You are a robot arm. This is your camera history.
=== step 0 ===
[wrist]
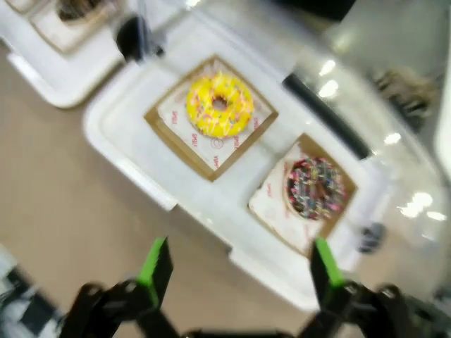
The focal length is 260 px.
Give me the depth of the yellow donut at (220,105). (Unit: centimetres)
about 34.5 centimetres
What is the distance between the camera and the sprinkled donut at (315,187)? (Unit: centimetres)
about 34.8 centimetres
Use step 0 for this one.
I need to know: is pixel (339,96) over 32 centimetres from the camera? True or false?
false
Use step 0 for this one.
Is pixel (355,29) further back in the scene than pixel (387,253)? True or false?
true
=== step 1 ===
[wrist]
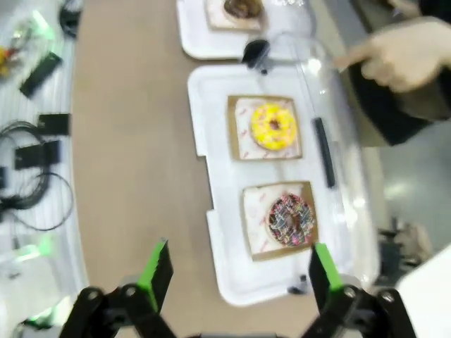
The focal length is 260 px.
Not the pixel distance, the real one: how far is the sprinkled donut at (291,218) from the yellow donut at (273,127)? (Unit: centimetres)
about 17.6 centimetres
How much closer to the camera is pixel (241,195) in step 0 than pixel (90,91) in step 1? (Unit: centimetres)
7.4 centimetres
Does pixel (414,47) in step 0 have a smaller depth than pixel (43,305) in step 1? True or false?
false
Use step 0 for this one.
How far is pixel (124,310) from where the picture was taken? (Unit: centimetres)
about 9.2 centimetres
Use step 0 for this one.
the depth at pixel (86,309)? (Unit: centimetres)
about 8.0 centimetres
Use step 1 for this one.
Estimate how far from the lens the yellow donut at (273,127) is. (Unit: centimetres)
about 48.3 centimetres
